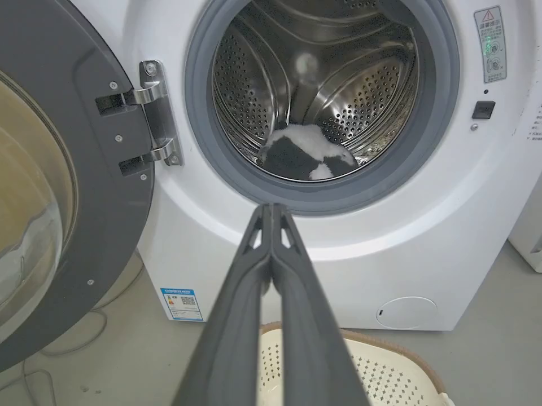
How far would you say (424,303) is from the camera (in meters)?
0.518

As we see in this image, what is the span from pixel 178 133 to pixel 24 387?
616 millimetres

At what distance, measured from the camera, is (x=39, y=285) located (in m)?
0.258

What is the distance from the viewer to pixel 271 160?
1.974ft

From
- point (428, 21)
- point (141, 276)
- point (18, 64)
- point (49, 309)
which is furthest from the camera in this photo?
point (141, 276)

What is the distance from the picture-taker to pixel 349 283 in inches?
19.75

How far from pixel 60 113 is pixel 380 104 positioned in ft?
2.207

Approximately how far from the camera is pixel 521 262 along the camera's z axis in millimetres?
736

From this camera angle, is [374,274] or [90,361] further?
[90,361]

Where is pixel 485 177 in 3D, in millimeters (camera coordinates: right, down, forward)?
(291, -35, 365)

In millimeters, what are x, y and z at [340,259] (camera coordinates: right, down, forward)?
(115, 97, 467)

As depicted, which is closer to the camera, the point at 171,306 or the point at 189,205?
the point at 189,205

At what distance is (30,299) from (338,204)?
1.259ft

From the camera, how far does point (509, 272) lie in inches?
28.05

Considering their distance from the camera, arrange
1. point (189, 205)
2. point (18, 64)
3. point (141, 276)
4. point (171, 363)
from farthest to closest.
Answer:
point (141, 276) > point (171, 363) > point (189, 205) > point (18, 64)

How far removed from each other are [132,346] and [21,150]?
55.1 cm

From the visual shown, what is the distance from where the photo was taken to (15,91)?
0.791 ft

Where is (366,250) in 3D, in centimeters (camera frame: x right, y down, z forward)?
(15.6, 7.9, 45.7)

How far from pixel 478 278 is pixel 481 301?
25.3 centimetres

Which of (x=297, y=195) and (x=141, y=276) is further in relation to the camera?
(x=141, y=276)

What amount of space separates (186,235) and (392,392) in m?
0.433

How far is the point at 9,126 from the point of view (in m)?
0.210

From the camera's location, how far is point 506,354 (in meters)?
0.544
